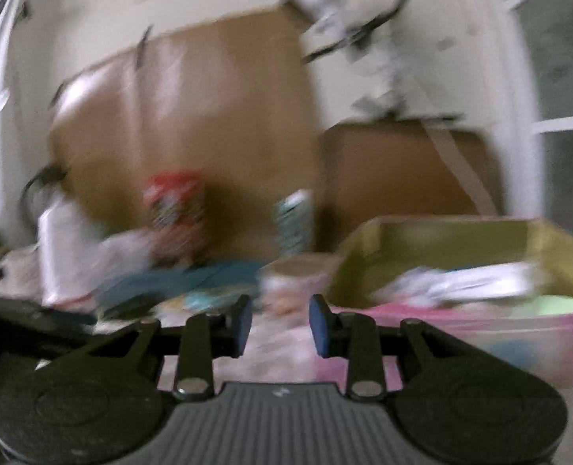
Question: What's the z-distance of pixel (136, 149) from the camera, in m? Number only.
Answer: 0.617

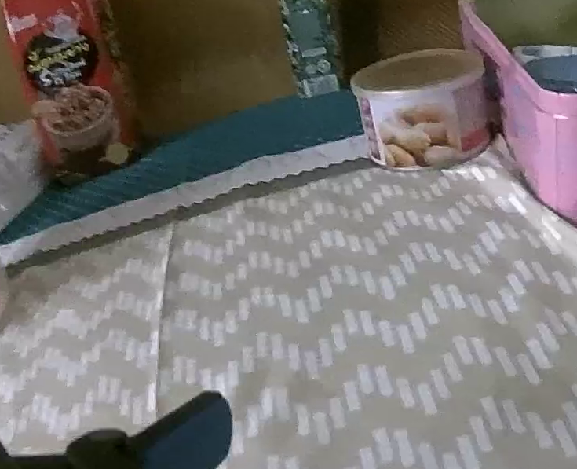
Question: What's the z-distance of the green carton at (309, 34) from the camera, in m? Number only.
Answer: 0.528

